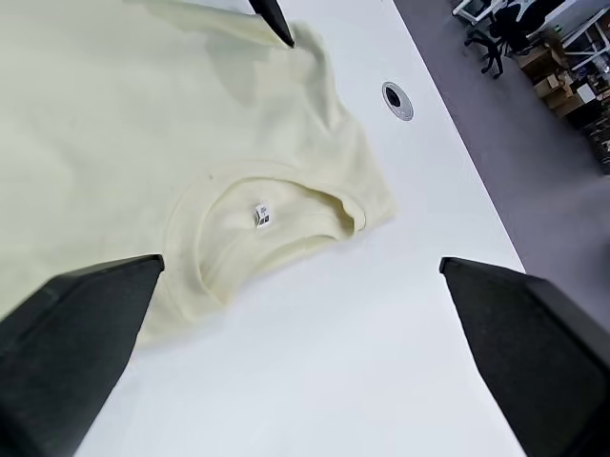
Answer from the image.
1. Depth of the spot at x=149, y=137 from the viewer?
A) 7 in B) 16 in C) 3 in D) 33 in
A
2. i need the depth for the spot at x=263, y=71
A) 3 in B) 10 in C) 5 in
B
3. Depth reading at the spot at x=204, y=76?
A) 9 in B) 5 in
A
4. Compute the norm of the vector from the spot at x=204, y=76 to the spot at x=46, y=285.
A) 3 in B) 5 in C) 9 in
C
5. Please determine whether the spot at x=212, y=310 is closer to the camera than the spot at x=240, y=36.
A) Yes B) No
A
